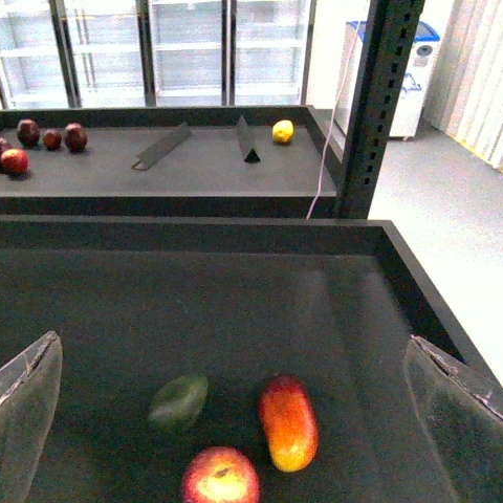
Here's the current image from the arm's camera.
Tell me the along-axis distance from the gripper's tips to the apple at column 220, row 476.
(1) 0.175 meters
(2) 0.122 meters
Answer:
1
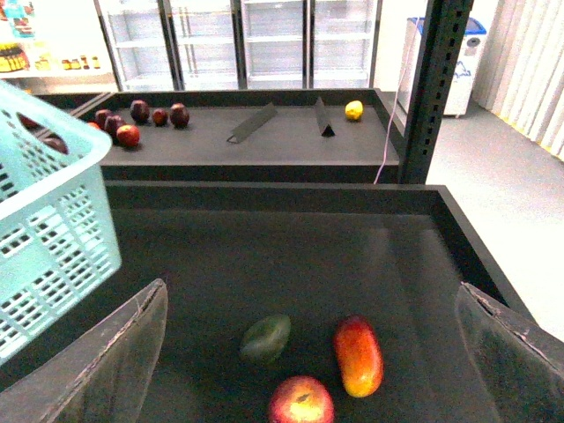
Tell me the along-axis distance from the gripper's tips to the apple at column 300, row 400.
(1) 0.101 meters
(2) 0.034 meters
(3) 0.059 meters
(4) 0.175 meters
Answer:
4
